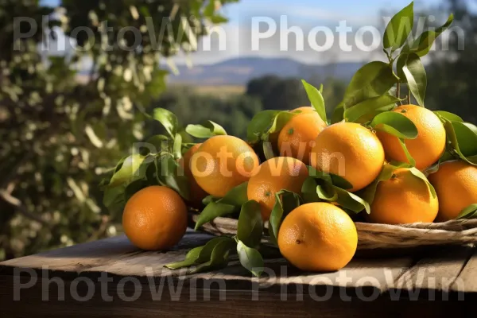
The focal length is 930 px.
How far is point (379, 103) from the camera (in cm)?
98.1
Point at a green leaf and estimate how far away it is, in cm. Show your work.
Location: (207, 255)
Edge pixels: (164, 266), (234, 243)
Apparent size = sqrt((234 - 164)**2 + (266 - 243)**2) = 74 px
True size ~ 7.3 cm
Depth = focal length * true size / apparent size = 930 * 7.3 / 74 = 91.7 cm
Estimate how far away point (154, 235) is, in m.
1.019
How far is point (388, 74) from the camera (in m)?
0.985
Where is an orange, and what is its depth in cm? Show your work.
Location: (318, 238)
Edge pixels: (278, 234), (357, 240)
Apparent size = sqrt((357 - 278)**2 + (240 - 234)**2) = 79 px
True size ~ 7.4 cm
Depth = focal length * true size / apparent size = 930 * 7.4 / 79 = 87.1 cm
